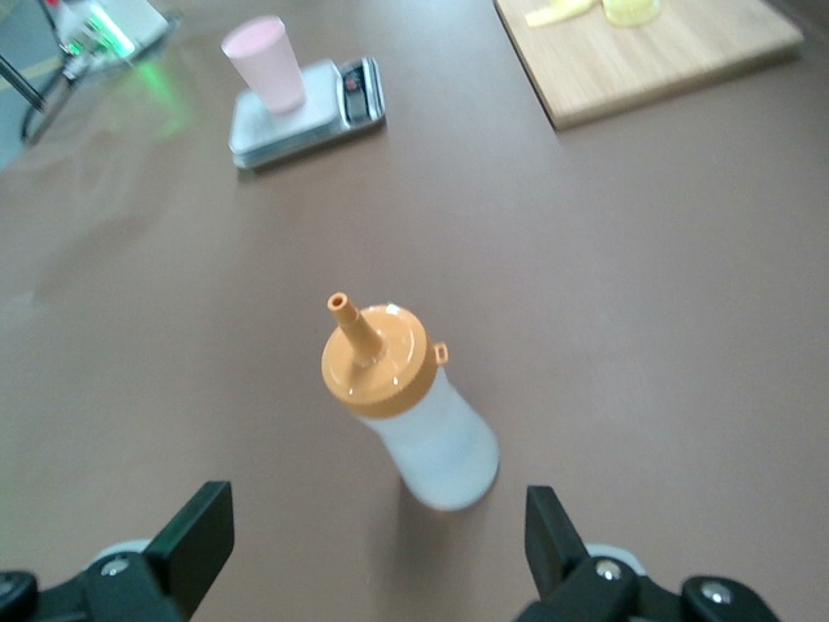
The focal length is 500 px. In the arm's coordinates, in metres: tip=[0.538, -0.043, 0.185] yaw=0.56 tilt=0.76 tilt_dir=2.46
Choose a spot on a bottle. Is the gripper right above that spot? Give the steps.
Bottle: pixel (415, 415)
Where the gripper would land: (487, 566)
Offset right in the image ≈ -0.006 m
Offset up in the image ≈ 0.051 m
Image right, in the arm's axes = (cos(yaw), sin(yaw)) = (cos(0.56), sin(0.56)) = (0.847, 0.531)
Image up, in the arm's axes = (-sin(yaw), cos(yaw)) = (-0.531, 0.847)
Move = offset right × image right + offset up × image up = -0.006 × (0.847, 0.531) + 0.051 × (-0.531, 0.847) = (-0.032, 0.040) m
New position = tip + move = (0.538, -0.043) + (-0.032, 0.040) = (0.506, -0.003) m
Distance to move = √((-0.032)² + 0.040²) = 0.051 m
Lined up (within 0.02 m)? 0.051 ≥ 0.02, so no
